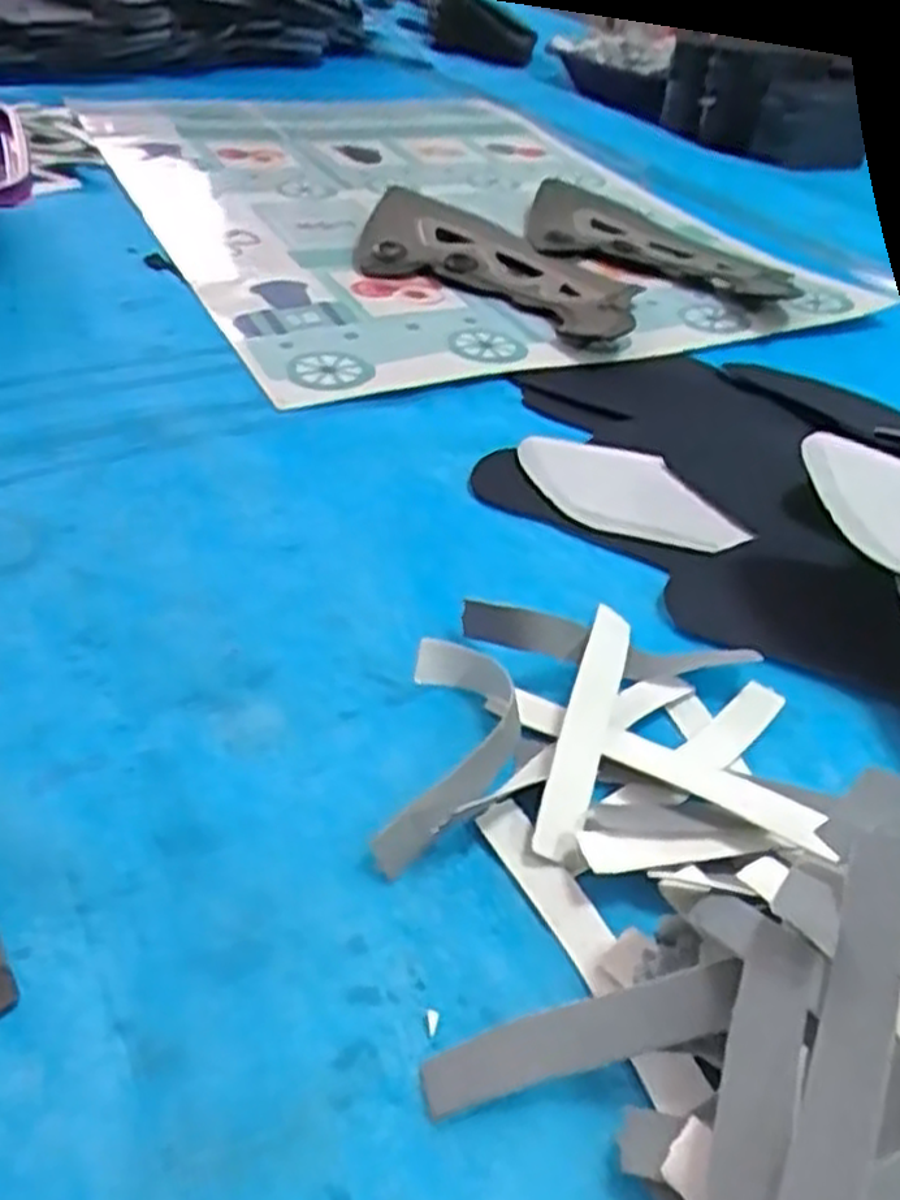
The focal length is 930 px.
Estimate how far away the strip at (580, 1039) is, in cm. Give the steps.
Edge pixels: (422, 1087), (737, 989)
Physical size ≈ 6.8 cm
Size in the image = √((737 − 422)² + (1087 − 989)²) = 330 px
Distance = focal length × physical size / size in the image = 930 × 6.8 / 330 = 19.2 cm
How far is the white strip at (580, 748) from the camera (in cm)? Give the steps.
Edge pixels: (615, 613), (548, 860)
Physical size ≈ 7.2 cm
Size in the image = √((615 − 548)² + (860 − 613)²) = 256 px
Distance = focal length × physical size / size in the image = 930 × 7.2 / 256 = 26.2 cm
